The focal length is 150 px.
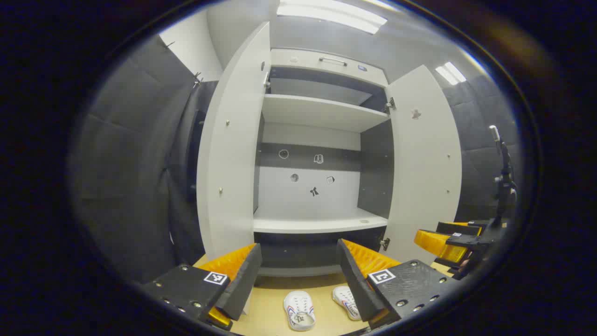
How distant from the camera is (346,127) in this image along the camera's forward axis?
66.0cm

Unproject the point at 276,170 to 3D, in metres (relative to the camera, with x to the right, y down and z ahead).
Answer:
(-0.103, 0.004, 0.667)

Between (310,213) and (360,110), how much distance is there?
548 mm

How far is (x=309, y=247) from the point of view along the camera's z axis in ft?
1.843

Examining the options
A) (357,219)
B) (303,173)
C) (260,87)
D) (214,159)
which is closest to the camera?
(214,159)

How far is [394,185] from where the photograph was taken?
0.460 meters

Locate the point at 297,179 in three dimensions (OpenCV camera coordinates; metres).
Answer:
(-0.006, 0.052, 0.673)

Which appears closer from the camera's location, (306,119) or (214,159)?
(214,159)

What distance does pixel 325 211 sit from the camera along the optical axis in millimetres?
676

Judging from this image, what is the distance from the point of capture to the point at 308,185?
0.675 meters

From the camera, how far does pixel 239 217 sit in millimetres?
251

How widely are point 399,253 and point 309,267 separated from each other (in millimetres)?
314

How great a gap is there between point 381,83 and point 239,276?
788 millimetres

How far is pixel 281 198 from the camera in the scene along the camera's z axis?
664 mm

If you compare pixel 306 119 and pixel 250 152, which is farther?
pixel 306 119

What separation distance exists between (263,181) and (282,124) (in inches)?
12.45

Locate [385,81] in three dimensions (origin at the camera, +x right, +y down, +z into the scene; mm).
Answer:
(402, -459, 487)

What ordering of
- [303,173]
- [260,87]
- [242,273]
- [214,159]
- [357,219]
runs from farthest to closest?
[303,173]
[357,219]
[260,87]
[214,159]
[242,273]

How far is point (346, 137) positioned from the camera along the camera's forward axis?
0.702m

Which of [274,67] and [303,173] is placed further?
[303,173]

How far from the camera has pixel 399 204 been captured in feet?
1.362

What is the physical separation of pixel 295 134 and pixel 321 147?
0.141m

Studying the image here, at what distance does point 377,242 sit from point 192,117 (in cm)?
122.5
